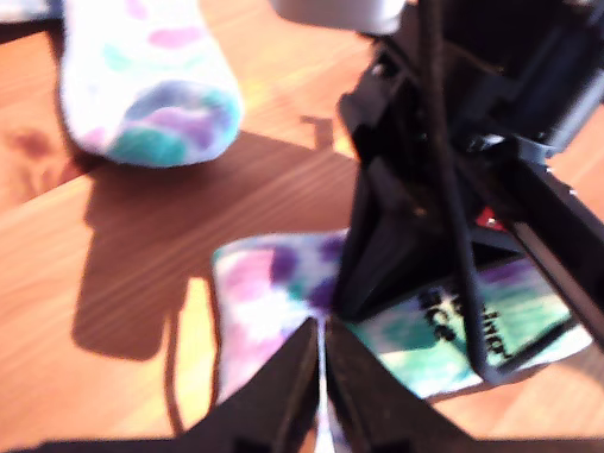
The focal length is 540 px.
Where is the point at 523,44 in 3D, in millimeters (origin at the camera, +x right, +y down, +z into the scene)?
(58, -47, 140)

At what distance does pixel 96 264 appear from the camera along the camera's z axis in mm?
212

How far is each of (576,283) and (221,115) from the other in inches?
6.20

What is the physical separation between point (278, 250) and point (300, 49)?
14.1 centimetres

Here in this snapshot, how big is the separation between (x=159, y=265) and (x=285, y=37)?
6.22 inches

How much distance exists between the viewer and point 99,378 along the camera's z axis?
0.631 ft

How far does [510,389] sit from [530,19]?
15.7 centimetres

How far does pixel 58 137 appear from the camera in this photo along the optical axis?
236 mm

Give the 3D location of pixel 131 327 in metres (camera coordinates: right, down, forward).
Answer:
(-0.064, 0.038, 0.204)

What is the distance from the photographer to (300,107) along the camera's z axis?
28.1 cm

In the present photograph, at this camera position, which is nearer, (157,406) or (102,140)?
(157,406)

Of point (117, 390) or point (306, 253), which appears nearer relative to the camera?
point (117, 390)

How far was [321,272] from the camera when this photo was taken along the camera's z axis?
218mm

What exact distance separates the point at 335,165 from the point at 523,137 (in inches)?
4.91

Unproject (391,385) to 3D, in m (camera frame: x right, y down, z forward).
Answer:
(0.016, 0.028, 0.095)

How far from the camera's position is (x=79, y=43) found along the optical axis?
0.780ft

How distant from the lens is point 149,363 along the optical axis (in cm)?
19.9

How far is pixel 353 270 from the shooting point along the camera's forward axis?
0.207 metres

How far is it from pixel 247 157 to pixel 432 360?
4.86 inches

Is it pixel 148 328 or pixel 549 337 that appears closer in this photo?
pixel 148 328

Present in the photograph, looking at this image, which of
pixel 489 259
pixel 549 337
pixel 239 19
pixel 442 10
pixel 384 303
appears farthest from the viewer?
pixel 239 19

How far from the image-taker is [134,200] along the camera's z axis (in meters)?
0.230

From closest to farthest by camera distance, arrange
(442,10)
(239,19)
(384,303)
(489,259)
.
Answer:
(442,10)
(489,259)
(384,303)
(239,19)
